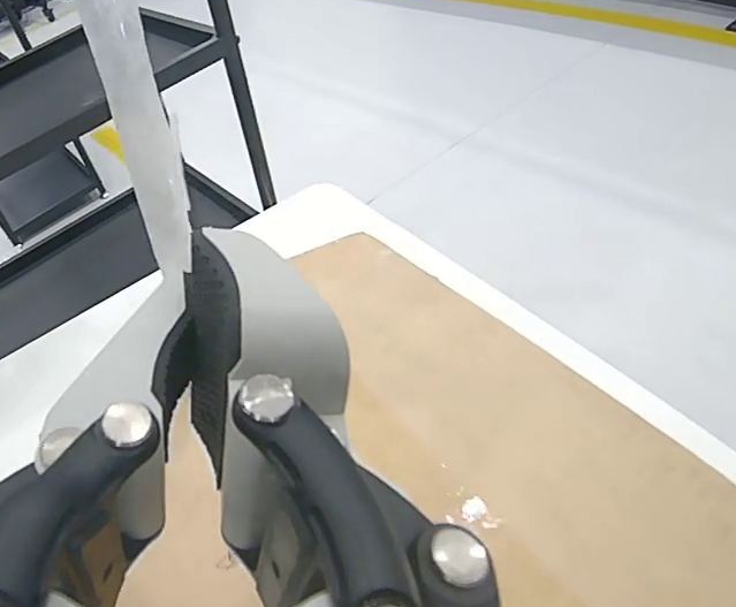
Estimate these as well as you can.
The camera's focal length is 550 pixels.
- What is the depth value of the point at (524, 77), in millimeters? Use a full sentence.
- The range from the camera to the point at (524, 77) is 1936 mm.
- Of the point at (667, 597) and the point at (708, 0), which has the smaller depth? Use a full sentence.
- Of the point at (667, 597) and the point at (708, 0), the shallower in depth is the point at (667, 597).
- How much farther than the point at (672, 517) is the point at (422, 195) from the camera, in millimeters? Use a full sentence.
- Behind the point at (672, 517), at a greater camera distance, sits the point at (422, 195), by 1337 mm.
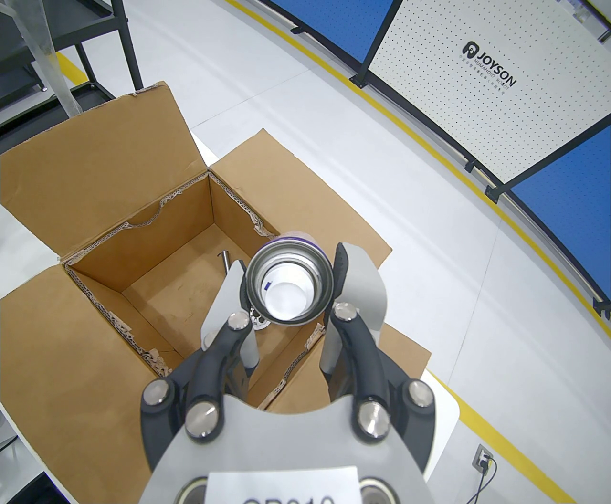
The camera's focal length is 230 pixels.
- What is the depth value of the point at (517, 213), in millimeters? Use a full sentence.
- The range from the camera to the point at (517, 213) is 1801 mm.
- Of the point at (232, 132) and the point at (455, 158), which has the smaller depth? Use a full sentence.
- Of the point at (232, 132) and the point at (455, 158), the shallower in depth is the point at (232, 132).
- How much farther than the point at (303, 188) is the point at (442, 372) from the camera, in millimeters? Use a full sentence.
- Behind the point at (303, 188), at a greater camera distance, sits the point at (442, 372), by 771 mm.
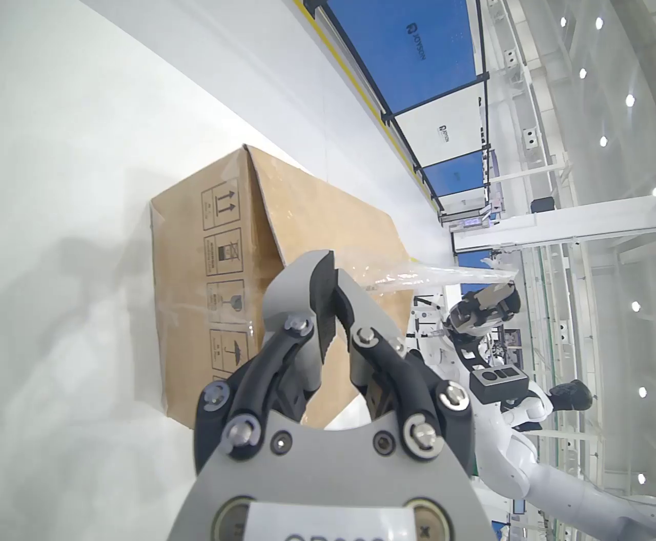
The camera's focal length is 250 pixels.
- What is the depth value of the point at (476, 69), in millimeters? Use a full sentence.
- The range from the camera to the point at (476, 69) is 2192 mm.
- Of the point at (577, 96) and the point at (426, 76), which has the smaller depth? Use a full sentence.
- Of the point at (577, 96) and the point at (426, 76), the shallower in depth is the point at (426, 76).
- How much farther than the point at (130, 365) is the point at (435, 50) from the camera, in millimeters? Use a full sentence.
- Behind the point at (130, 365), at a greater camera distance, sits the point at (435, 50), by 1789 mm.
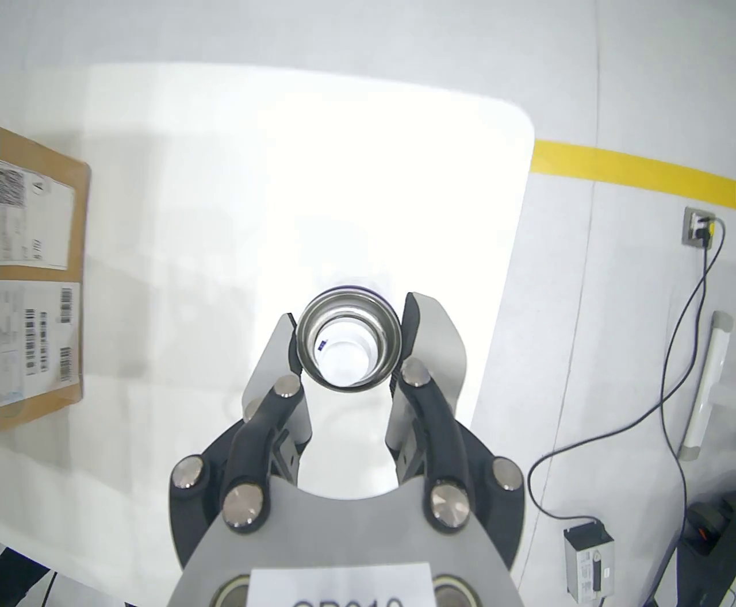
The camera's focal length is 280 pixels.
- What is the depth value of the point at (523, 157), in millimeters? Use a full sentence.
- The range from the camera to the point at (523, 157) is 234 mm.
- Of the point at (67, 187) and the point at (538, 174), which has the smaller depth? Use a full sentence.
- Of the point at (67, 187) and the point at (538, 174), the shallower in depth is the point at (67, 187).
